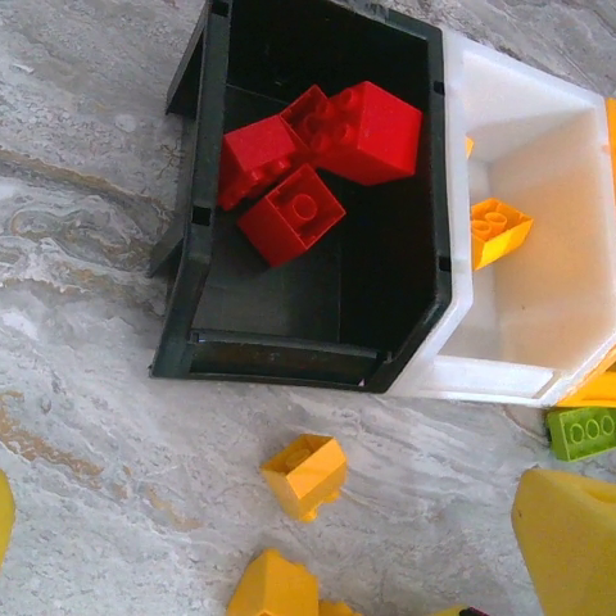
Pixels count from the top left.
**Question:** What's the depth of the white bin at <506, 372> in this frame, in inches?
**Answer:** 10.8 inches

**Question:** What depth does the camera see the black bin at <289, 348> at, in inches?
**Answer:** 8.8 inches

**Question:** is the orange-yellow lego thinner than 0.69 inches across
**Answer:** No

